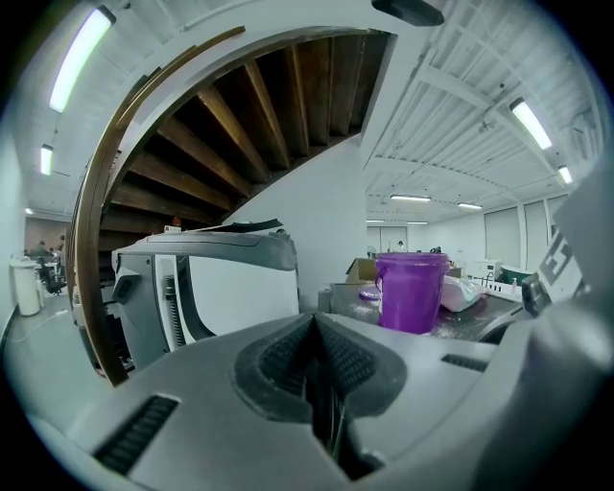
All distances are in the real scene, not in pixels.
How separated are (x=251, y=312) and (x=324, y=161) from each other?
172.5 centimetres

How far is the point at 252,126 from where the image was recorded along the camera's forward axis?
0.86m

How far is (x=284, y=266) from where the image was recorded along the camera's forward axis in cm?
40.0

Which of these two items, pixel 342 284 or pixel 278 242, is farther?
pixel 342 284

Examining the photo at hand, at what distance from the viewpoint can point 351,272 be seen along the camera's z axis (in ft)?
3.73

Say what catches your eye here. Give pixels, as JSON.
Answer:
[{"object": "staircase", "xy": [259, 106]}]

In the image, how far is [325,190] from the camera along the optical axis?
160.3cm

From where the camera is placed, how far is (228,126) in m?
0.70

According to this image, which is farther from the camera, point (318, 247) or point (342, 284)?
point (318, 247)

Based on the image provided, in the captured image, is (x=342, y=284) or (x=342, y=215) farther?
(x=342, y=215)

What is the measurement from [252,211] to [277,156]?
26.22 inches

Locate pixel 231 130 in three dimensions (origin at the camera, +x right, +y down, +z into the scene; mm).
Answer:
(-520, -757, 746)

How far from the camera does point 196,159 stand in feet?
2.42

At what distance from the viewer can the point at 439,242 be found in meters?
4.24

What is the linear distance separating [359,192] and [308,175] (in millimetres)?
636

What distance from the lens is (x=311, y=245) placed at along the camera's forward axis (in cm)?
163.7

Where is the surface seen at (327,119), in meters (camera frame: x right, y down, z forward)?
(0.166, -1.190, 1.117)

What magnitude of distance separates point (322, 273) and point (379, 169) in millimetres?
2177
